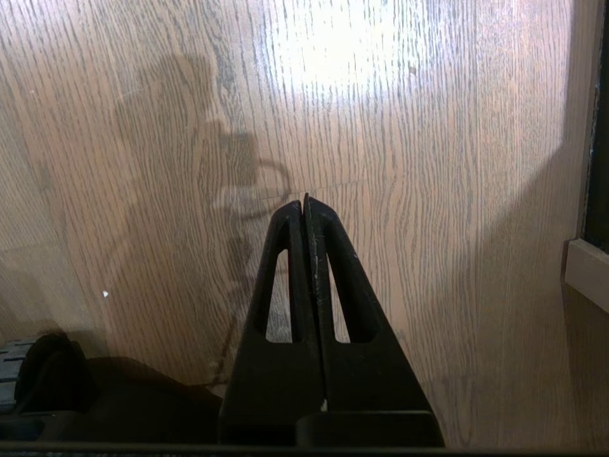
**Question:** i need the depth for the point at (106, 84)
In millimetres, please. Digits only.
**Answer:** 410

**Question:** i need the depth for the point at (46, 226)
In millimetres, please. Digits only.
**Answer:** 457

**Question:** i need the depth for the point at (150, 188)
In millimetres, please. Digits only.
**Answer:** 454

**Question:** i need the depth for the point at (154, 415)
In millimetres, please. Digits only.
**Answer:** 456

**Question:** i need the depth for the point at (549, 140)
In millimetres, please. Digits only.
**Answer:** 487

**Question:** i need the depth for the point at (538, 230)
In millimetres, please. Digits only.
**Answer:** 529

